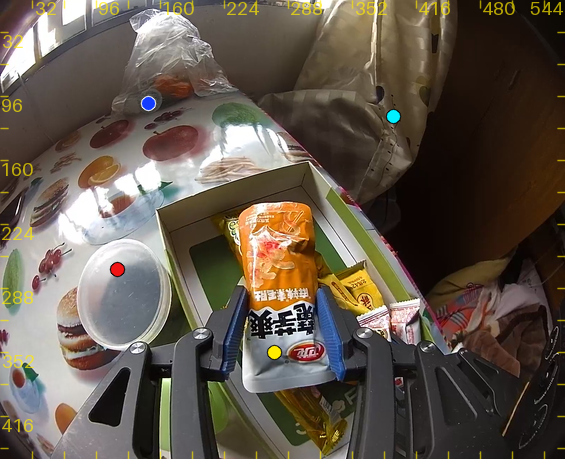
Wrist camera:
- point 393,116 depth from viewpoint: 39.1 cm
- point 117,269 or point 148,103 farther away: point 148,103
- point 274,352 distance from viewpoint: 10.1 cm
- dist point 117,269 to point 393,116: 54.5 cm
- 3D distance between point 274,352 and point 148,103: 42.0 cm
